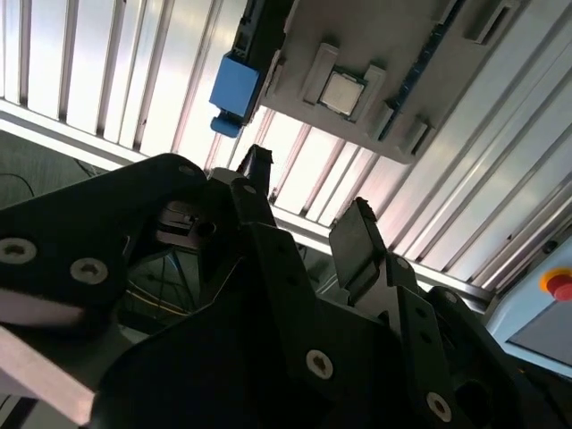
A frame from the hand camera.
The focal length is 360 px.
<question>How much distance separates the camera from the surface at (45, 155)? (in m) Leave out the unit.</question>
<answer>1.330</answer>
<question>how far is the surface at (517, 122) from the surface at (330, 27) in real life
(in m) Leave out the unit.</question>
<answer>0.210</answer>
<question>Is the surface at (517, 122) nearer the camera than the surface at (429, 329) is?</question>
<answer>no</answer>
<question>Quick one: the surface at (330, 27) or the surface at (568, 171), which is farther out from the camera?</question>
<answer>surface at (568, 171)</answer>
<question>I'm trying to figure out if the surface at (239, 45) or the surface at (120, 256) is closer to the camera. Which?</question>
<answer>surface at (120, 256)</answer>
